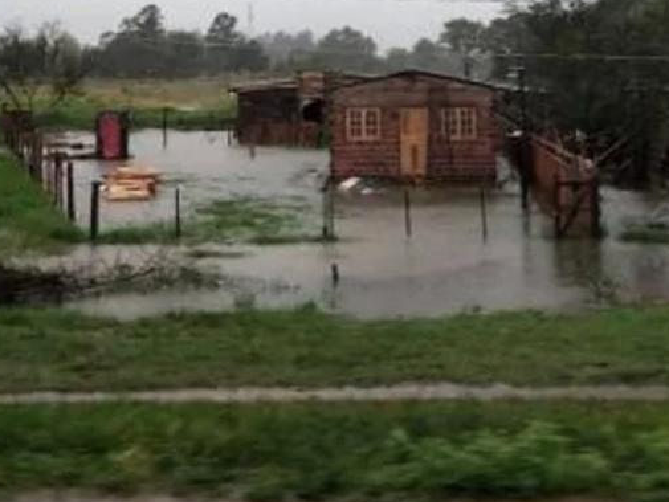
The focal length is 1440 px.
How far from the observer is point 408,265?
2710cm

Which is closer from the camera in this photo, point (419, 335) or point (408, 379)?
point (408, 379)

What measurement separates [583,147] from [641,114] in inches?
268

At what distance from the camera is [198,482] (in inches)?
273

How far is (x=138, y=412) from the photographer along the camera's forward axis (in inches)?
364

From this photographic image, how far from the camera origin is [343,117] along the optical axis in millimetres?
47261

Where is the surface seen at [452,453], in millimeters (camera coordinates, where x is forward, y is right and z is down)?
(7122, 581, 1000)

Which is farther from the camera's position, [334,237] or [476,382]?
[334,237]

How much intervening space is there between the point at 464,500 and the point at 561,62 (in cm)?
4217

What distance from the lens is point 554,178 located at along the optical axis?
3585cm

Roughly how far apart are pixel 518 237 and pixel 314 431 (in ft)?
79.5

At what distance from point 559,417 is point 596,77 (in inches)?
1428

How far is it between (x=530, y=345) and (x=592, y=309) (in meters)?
6.66

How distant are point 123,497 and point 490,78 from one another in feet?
245

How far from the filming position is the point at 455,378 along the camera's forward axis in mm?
12153

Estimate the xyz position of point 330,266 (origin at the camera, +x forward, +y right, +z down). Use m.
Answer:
(26.62, -0.07, 0.29)

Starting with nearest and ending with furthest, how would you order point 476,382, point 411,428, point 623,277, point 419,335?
point 411,428
point 476,382
point 419,335
point 623,277

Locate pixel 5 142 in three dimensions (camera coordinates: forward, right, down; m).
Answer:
(67.60, -15.49, -5.12)

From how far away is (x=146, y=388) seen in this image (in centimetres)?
1173

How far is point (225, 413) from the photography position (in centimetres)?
918

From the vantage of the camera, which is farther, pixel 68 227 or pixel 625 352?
pixel 68 227

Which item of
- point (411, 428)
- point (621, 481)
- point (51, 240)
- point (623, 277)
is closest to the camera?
point (621, 481)

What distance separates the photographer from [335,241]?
30.6 metres
